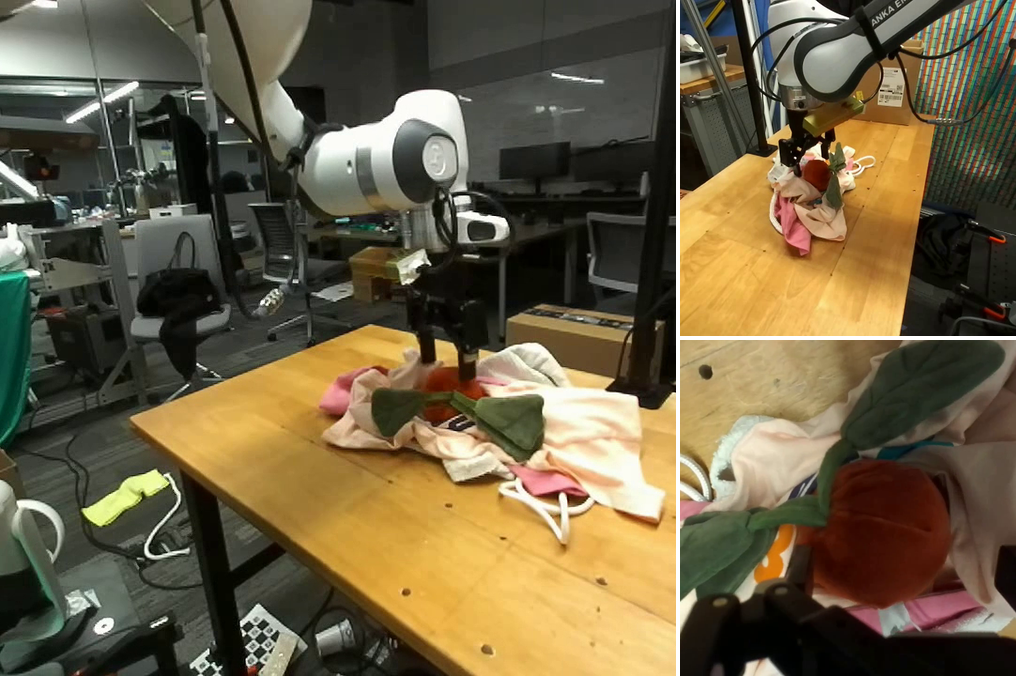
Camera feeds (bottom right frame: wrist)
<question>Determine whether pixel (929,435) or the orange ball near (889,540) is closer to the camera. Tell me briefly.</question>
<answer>It looks like the orange ball near (889,540) is nearer.</answer>
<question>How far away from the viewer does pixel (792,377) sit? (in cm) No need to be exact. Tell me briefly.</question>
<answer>23 centimeters or so.</answer>
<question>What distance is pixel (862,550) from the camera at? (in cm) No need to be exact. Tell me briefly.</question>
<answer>15 centimeters or so.</answer>
